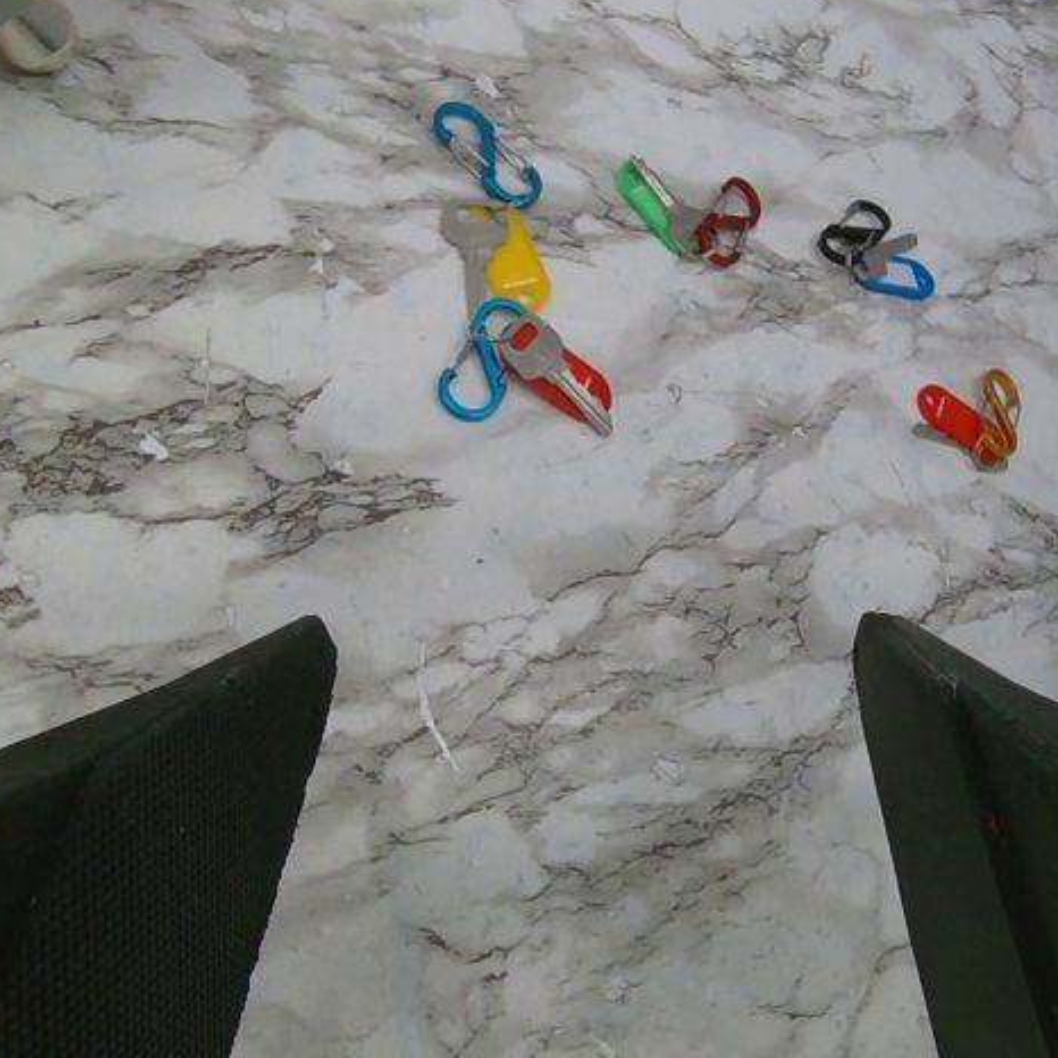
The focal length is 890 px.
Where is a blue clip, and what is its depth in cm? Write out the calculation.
Position in the image: (480, 162)
Opposite edges: (440, 106), (532, 203)
Apparent size = √((532 - 440)² + (203 - 106)²) = 134 px
Physical size ≈ 5.2 cm
Distance = focal length · physical size / apparent size = 890 · 5.2 / 134 = 34.5 cm
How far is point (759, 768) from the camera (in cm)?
31.4
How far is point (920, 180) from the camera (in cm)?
46.4
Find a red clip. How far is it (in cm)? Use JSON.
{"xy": [716, 223], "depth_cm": 38.2}
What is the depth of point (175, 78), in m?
0.311
